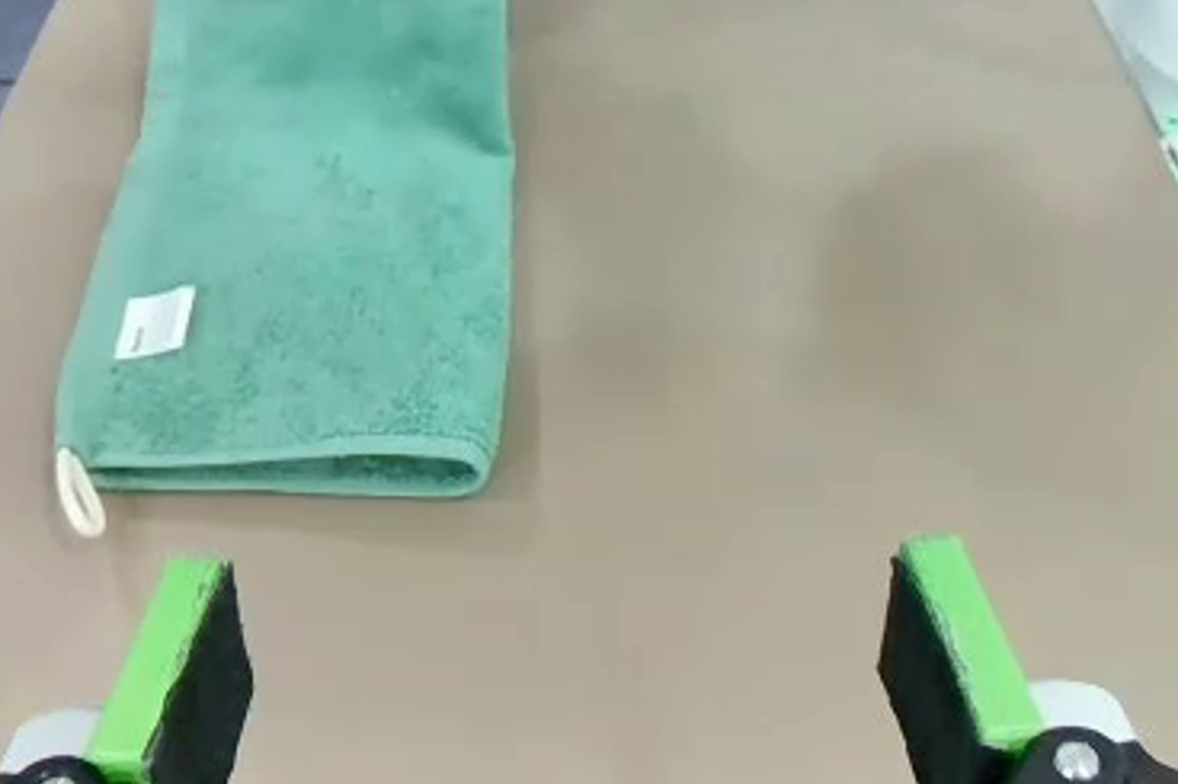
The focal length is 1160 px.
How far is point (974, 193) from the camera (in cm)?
52.8
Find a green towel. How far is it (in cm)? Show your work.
Pixel: (321, 161)
Opposite edges: (132, 154), (510, 164)
Size in the image = √((510 − 132)² + (164 − 154)²) = 378 px
Real size ≈ 17.1 cm
Depth = focal length × real size ÷ size in the image = 1160 × 17.1 ÷ 378 = 52.5 cm
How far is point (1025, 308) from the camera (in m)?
0.482
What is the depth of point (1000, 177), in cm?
53.5
